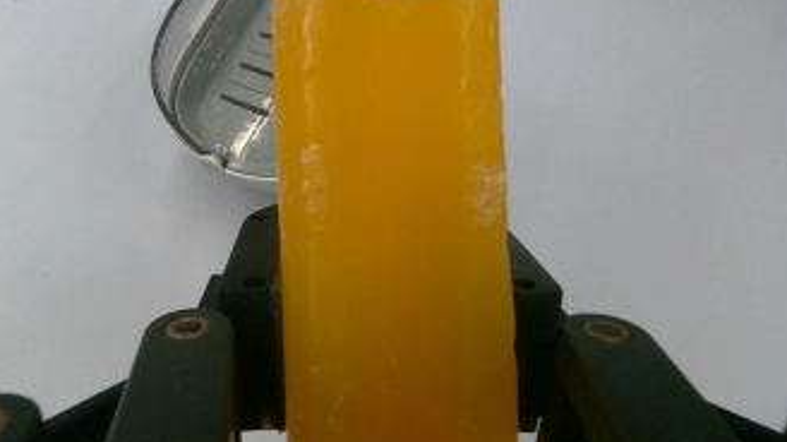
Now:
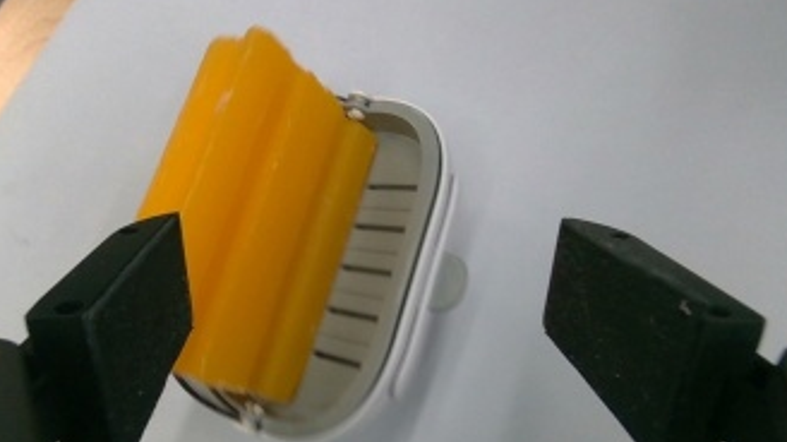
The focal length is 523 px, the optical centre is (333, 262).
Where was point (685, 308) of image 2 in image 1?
on the gripper
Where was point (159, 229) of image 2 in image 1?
on the gripper
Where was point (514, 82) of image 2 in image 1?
out of view
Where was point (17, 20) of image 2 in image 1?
out of view
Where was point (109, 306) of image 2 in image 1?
on the gripper
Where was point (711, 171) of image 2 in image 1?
[661, 43]
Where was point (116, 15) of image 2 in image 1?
out of view
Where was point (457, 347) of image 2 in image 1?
hidden
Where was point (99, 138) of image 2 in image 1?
out of view
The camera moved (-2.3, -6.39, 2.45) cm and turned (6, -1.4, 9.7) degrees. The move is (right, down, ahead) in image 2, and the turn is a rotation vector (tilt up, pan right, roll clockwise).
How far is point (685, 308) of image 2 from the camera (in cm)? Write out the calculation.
Match in image 1: it moves with the camera, so can't triangulate
Estimated depth ≈ 7.3 cm
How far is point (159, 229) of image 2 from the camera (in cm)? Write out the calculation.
Match in image 1: it moves with the camera, so can't triangulate
Estimated depth ≈ 9.7 cm
